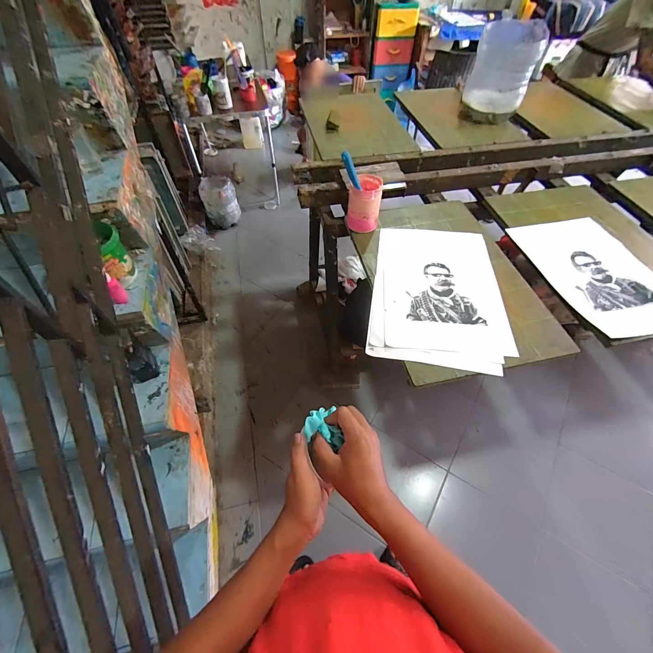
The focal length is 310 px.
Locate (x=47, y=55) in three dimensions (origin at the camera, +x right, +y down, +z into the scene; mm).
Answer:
(-702, -682, 785)

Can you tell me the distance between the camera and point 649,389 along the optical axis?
154.7 cm

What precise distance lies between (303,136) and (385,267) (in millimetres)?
2066

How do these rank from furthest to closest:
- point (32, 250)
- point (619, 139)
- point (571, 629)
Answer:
point (619, 139) → point (571, 629) → point (32, 250)

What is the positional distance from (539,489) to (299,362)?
1242 mm

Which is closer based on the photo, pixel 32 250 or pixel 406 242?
pixel 32 250

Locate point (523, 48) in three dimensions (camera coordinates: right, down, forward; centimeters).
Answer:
(74.2, -104.3, 116.6)

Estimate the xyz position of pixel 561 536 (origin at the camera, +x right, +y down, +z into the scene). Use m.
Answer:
(0.962, 0.858, 1.260)

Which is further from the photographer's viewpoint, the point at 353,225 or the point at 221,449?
the point at 221,449

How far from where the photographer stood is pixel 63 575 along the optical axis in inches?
22.78

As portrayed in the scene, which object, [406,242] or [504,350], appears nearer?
[504,350]

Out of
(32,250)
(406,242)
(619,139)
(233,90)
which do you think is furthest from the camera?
(233,90)

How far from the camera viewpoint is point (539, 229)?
93.5 cm

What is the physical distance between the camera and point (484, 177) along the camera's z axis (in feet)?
3.49

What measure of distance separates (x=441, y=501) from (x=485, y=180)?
1294 millimetres

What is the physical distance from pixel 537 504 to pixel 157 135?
305.8 cm

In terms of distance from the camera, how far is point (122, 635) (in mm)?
685

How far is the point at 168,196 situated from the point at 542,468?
96.72 inches

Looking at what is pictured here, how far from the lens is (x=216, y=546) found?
3.936ft

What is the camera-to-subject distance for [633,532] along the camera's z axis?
53.93 inches

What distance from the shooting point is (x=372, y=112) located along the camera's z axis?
130.6 centimetres

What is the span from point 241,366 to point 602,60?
8.414ft

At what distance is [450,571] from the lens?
32.9 cm
